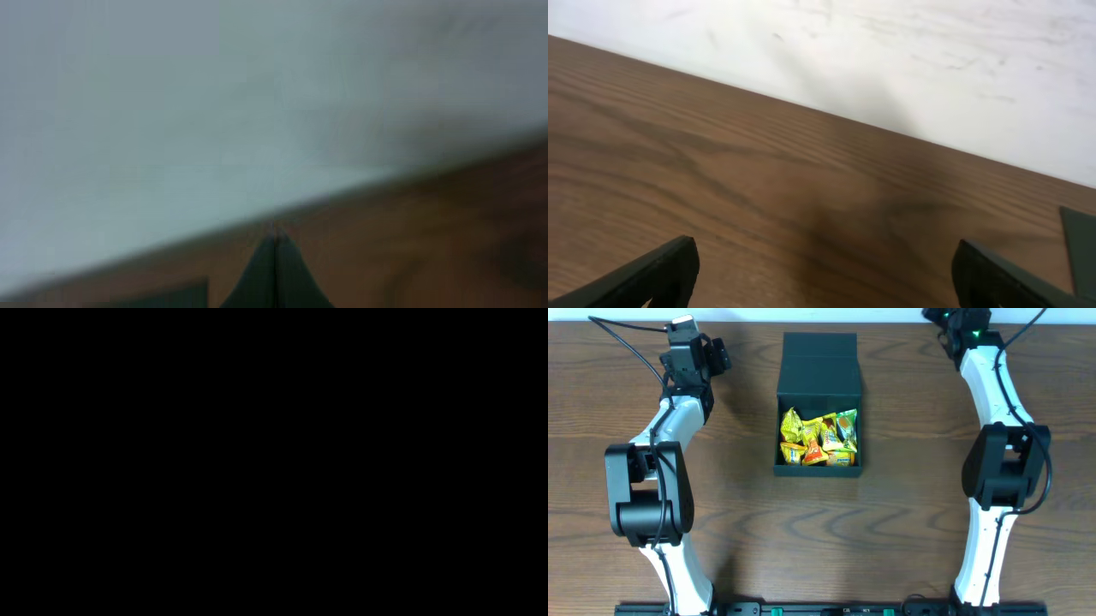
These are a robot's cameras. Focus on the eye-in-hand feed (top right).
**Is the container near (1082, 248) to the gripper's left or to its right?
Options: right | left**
right

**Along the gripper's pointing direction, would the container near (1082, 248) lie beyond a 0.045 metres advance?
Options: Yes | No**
Yes

